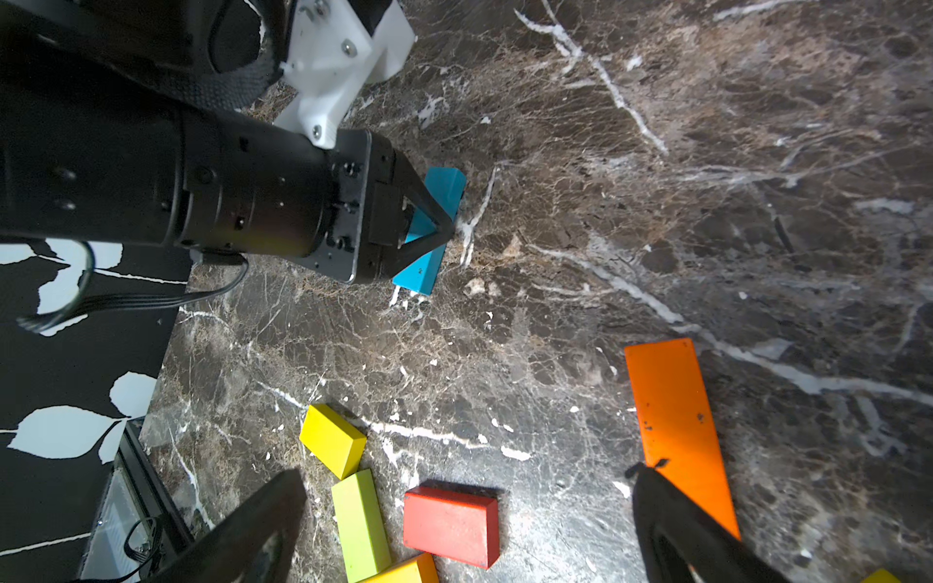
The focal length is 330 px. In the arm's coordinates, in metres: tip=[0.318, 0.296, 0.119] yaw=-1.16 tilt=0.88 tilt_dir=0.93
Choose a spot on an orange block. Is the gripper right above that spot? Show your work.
Orange block: pixel (675, 416)
Going straight down, the gripper lands at: (562, 444)
Gap right in the picture ≈ 0.055 m
Gap up in the picture ≈ 0.016 m
Picture right, in the arm's axes = (cos(yaw), sin(yaw)) = (cos(-1.16), sin(-1.16)) = (0.399, -0.917)
Picture up, in the arm's axes = (-sin(yaw), cos(yaw)) = (0.917, 0.399)
Move = gap right · picture right + gap up · picture up = 0.055 · (0.399, -0.917) + 0.016 · (0.917, 0.399) = (0.037, -0.044) m
Goal = tip + move = (0.318, 0.296) + (0.037, -0.044) = (0.355, 0.252) m
Length of the move = √(0.037² + (-0.044)²) = 0.057 m
Lined up (within 0.02 m)? 0.057 ≥ 0.02, so no
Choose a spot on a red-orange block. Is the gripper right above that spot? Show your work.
Red-orange block: pixel (452, 521)
Going straight down, the gripper lands at: (562, 444)
Gap right in the picture ≈ -0.064 m
Gap up in the picture ≈ -0.043 m
Picture right, in the arm's axes = (cos(yaw), sin(yaw)) = (cos(-1.16), sin(-1.16)) = (0.399, -0.917)
Picture up, in the arm's axes = (-sin(yaw), cos(yaw)) = (0.917, 0.399)
Move = gap right · picture right + gap up · picture up = -0.064 · (0.399, -0.917) + (-0.043) · (0.917, 0.399) = (-0.065, 0.042) m
Goal = tip + move = (0.318, 0.296) + (-0.065, 0.042) = (0.253, 0.338) m
Length of the move = √((-0.065)² + 0.042²) = 0.077 m
Lined up (within 0.02 m)? 0.077 ≥ 0.02, so no
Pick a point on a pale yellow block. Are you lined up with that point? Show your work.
Pale yellow block: pixel (332, 438)
Going straight down, the gripper lands at: (562, 444)
Gap right in the picture ≈ -0.177 m
Gap up in the picture ≈ -0.007 m
Picture right, in the arm's axes = (cos(yaw), sin(yaw)) = (cos(-1.16), sin(-1.16)) = (0.399, -0.917)
Picture up, in the arm's axes = (-sin(yaw), cos(yaw)) = (0.917, 0.399)
Move = gap right · picture right + gap up · picture up = -0.177 · (0.399, -0.917) + (-0.007) · (0.917, 0.399) = (-0.077, 0.160) m
Goal = tip + move = (0.318, 0.296) + (-0.077, 0.160) = (0.241, 0.456) m
Length of the move = √((-0.077)² + 0.160²) = 0.178 m
Lined up (within 0.02 m)? 0.178 ≥ 0.02, so no
